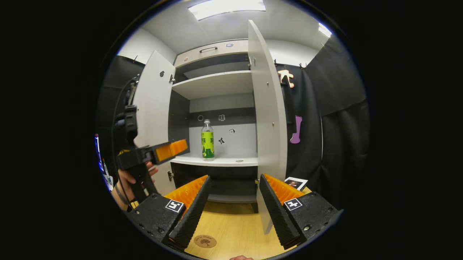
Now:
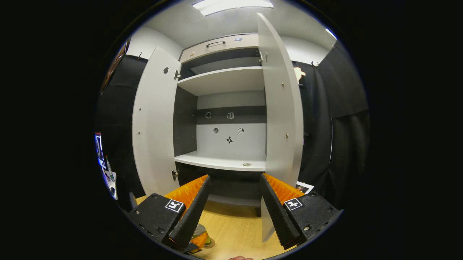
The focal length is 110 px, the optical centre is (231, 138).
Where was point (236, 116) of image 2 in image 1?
[226, 118]
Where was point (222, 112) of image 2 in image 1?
[213, 115]
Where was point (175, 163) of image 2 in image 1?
[171, 164]
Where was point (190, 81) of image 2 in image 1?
[184, 85]
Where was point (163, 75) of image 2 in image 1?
[159, 78]
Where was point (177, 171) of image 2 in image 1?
[172, 172]
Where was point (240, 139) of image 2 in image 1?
[231, 140]
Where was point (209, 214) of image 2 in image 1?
[208, 213]
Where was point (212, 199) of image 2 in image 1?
[210, 198]
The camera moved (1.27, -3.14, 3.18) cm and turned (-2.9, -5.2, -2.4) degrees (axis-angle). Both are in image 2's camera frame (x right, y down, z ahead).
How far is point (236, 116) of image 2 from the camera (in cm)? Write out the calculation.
In image 1: (226, 118)
Lens distortion: small
With the camera's turn undone = (226, 118) rotated by (2.9, 5.2, 2.4) degrees = (237, 112)
Parallax in y = 112 − 116 = -4 px, too small to triangulate
Depth ≈ 65.5 cm
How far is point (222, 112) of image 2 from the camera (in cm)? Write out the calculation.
In image 1: (213, 115)
Lens distortion: too large to triangulate
Depth ≈ 67.5 cm
